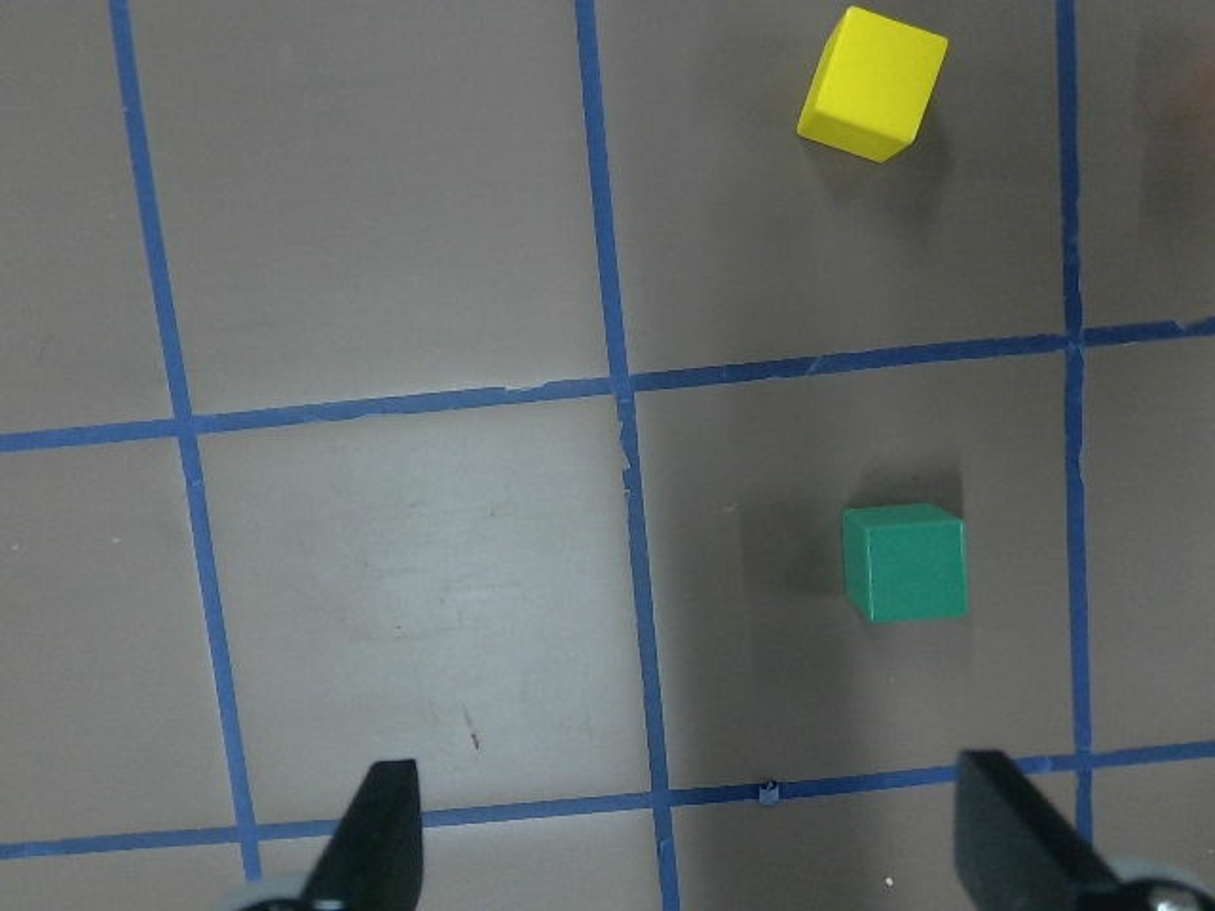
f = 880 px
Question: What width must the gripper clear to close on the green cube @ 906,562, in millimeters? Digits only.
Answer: 61

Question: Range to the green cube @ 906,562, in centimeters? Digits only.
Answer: 43.3

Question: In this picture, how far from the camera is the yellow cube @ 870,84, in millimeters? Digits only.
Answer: 405

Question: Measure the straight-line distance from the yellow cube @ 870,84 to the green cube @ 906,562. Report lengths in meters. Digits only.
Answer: 0.227

